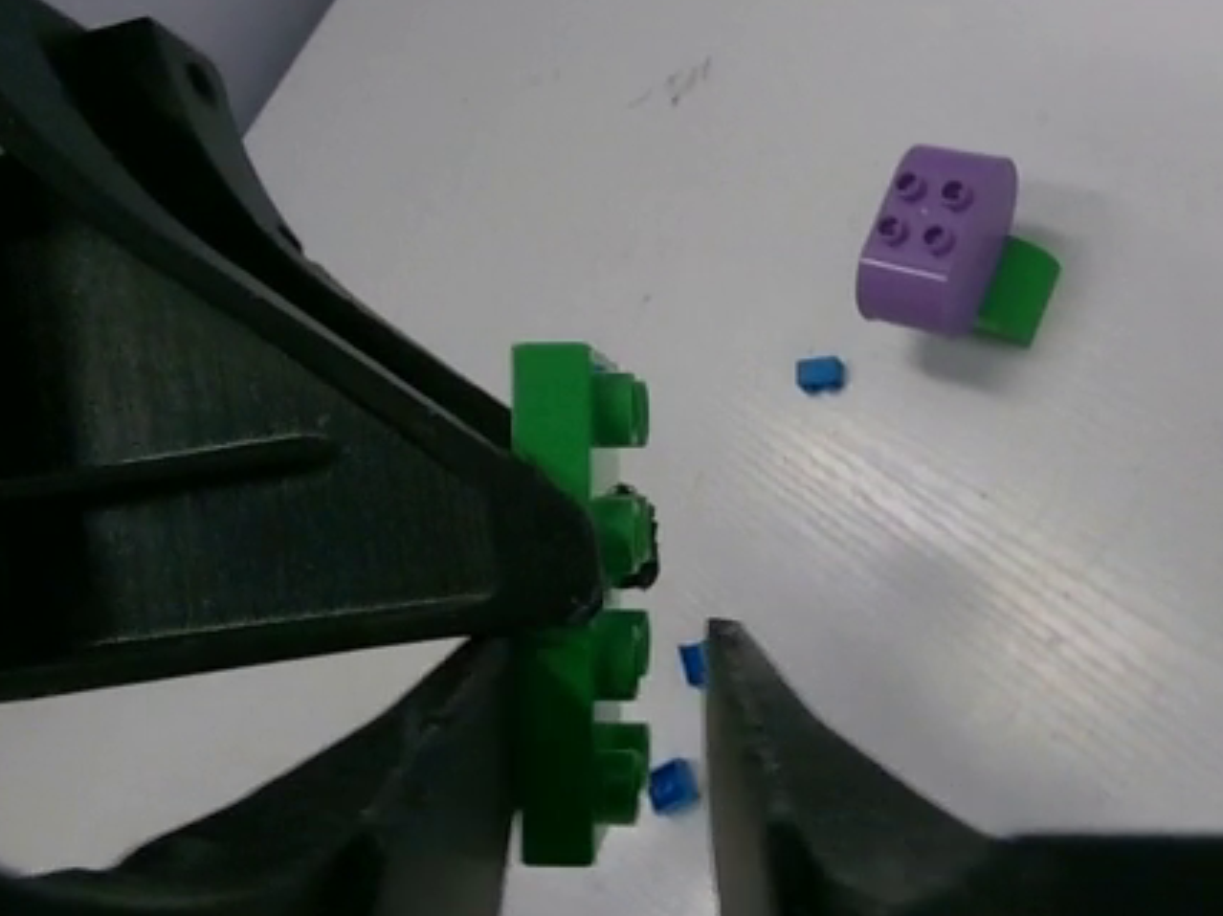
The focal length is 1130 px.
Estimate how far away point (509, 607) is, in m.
0.130
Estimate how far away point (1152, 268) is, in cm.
38.3
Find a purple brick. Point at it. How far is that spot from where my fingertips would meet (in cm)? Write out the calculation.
Where the fingertips would meet: pixel (610, 645), depth ≈ 14.9 cm
Purple brick: pixel (945, 216), depth ≈ 36.0 cm
Ahead = object depth - fingertip depth = 36.0 - 14.9 = 21.1 cm
Right of the fingertips ≈ 10.0 cm
Down from the fingertips ≈ -11.1 cm
Distance = sqrt(ahead^2 + right^2 + down^2) = sqrt(21.1^2 + 10.0^2 + (-11.1)^2) = 25.9 cm
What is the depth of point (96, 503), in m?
0.134
